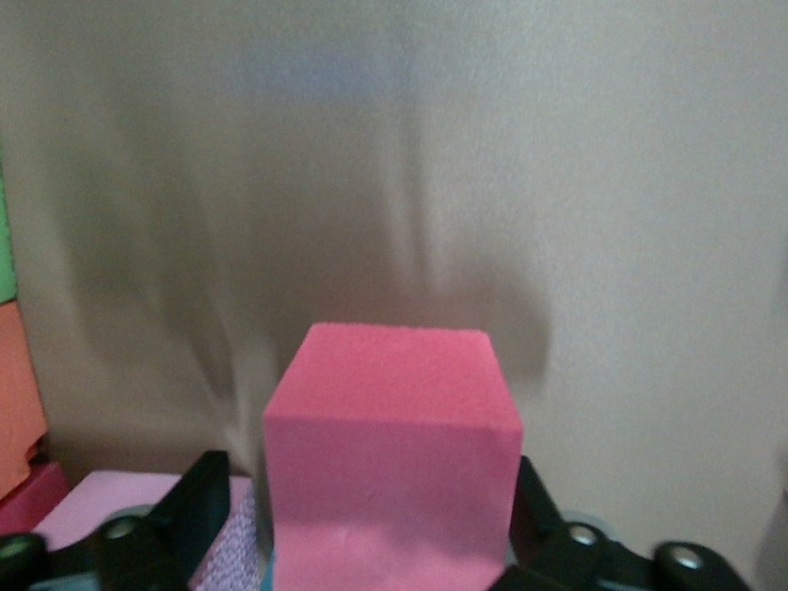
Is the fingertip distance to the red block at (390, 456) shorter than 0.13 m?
yes
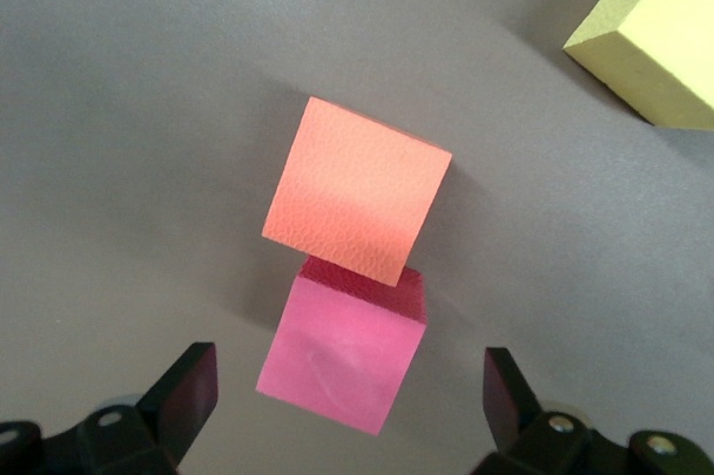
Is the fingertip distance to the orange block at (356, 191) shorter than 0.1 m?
yes
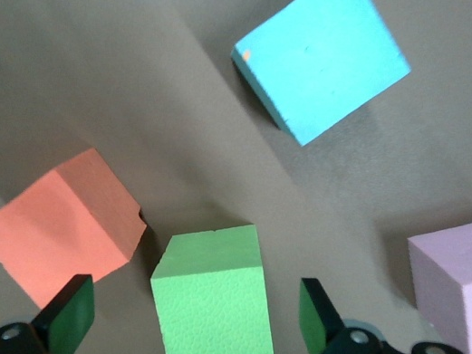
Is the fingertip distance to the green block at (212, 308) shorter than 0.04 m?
yes
